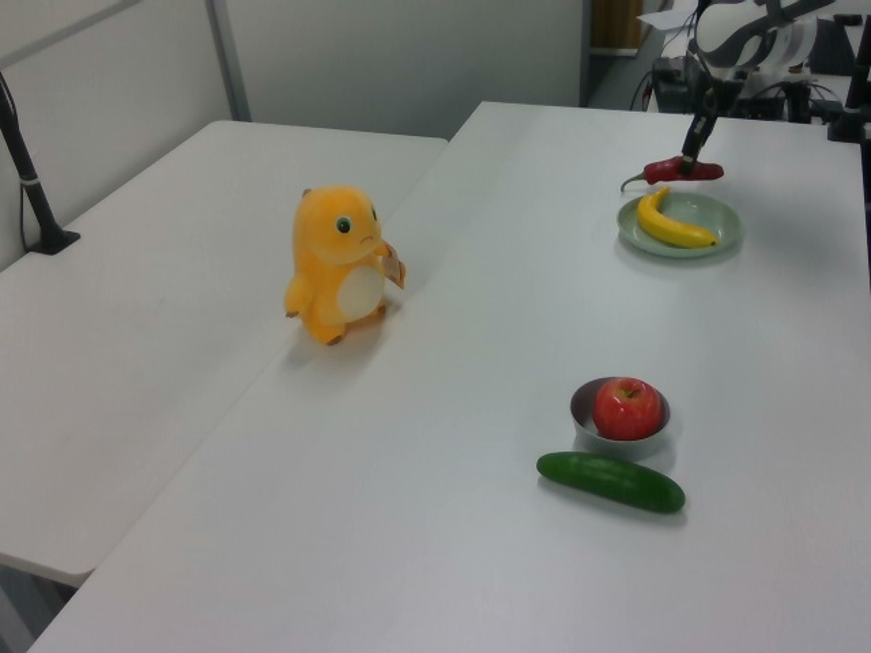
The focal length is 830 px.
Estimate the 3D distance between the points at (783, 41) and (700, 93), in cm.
19.0
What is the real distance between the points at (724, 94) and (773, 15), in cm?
25.5
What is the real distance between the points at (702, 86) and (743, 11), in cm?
22.5
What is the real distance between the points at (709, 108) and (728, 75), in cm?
6.3
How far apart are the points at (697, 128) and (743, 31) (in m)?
0.25
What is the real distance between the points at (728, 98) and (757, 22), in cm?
24.0
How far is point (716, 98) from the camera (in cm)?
136.2
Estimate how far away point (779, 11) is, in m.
1.09
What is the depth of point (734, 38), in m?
1.17
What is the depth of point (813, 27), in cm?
120.5
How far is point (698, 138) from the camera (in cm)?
138.0
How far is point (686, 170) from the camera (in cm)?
145.7
